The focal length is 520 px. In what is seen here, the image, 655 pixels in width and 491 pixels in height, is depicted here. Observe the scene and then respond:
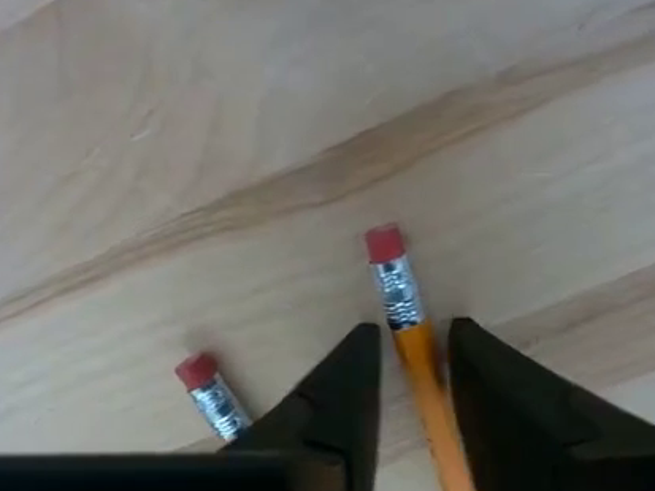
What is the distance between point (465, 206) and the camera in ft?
0.321

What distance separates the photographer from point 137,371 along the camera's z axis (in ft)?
0.372

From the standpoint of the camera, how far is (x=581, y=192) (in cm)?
9.5

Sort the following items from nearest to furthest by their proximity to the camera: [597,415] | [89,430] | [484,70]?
[597,415] → [484,70] → [89,430]

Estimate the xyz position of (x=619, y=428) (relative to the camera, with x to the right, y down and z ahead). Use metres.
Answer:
(0.035, 0.022, 0.059)

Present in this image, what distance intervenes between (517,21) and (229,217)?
6.5cm

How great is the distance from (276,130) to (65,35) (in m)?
0.044

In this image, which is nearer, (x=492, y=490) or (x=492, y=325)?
(x=492, y=490)

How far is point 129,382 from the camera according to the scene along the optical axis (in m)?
0.114

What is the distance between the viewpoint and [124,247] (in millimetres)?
108

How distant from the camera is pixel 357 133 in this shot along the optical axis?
0.097 m

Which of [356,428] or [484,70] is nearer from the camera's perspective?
[356,428]

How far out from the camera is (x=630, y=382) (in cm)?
10.1

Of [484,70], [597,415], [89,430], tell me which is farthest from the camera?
[89,430]

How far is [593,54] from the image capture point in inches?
3.52

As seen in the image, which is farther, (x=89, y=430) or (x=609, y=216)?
(x=89, y=430)

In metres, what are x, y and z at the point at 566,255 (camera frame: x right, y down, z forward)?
(0.047, 0.002, 0.098)

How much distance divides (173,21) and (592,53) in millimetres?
77

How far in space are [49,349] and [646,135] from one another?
0.129 m

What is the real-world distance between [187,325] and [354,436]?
5.6 cm

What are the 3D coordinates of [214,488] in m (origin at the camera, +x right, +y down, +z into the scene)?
(-0.008, 0.017, 0.036)

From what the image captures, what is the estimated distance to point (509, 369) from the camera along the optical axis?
0.078 meters
